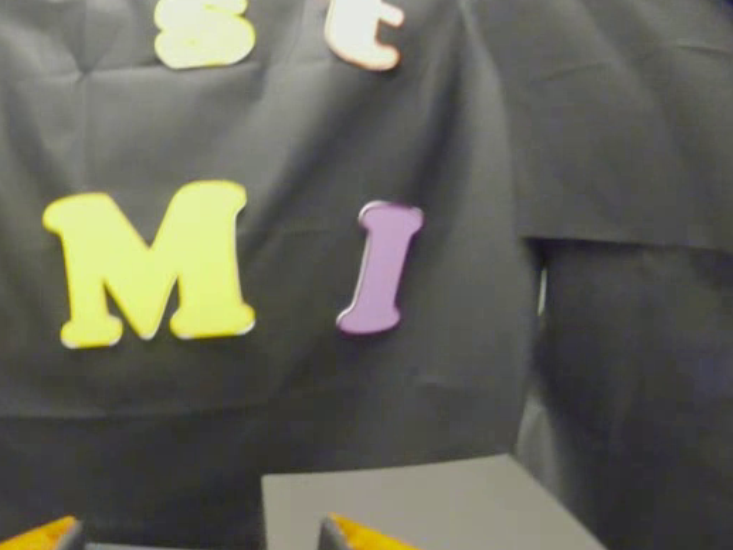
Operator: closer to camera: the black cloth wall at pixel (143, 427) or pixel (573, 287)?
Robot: The black cloth wall at pixel (143, 427).
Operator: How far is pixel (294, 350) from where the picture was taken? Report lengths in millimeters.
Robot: Roughly 538 mm.
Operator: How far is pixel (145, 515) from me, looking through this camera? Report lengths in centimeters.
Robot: Roughly 50.5 cm.
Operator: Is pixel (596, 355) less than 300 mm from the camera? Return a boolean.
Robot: False
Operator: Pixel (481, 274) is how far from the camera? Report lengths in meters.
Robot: Roughly 0.646 m.
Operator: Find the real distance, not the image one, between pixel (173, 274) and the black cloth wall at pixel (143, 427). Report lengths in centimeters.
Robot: Roughly 23.0 cm.
